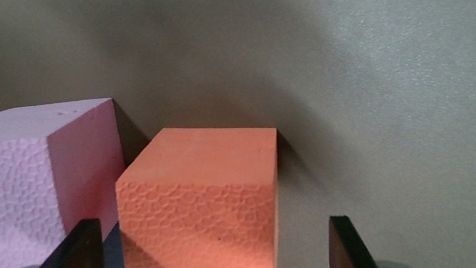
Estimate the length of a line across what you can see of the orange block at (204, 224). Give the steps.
Physical size ≈ 5.5 cm
Opposite edges: (120, 224), (275, 224)
Apparent size = 275 − 120 = 155 px
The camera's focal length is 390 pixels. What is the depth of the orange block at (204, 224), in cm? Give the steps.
Depth = focal length × physical size ÷ apparent size = 390 × 5.5 ÷ 155 = 13.8 cm
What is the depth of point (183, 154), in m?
0.161
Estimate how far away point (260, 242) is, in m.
0.132
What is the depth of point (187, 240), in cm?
13.5
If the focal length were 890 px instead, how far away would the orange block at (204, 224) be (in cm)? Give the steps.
Depth = focal length × physical size ÷ apparent size = 890 × 5.5 ÷ 155 = 31.6 cm
